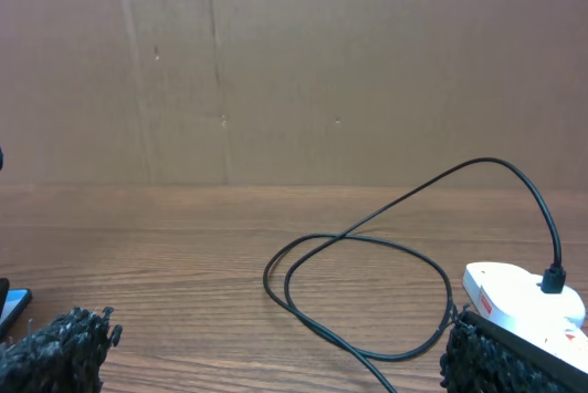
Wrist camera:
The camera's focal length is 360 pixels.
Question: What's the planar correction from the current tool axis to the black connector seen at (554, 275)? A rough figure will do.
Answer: 23 centimeters right, 11 centimeters down

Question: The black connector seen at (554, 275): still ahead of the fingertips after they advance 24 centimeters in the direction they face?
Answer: no

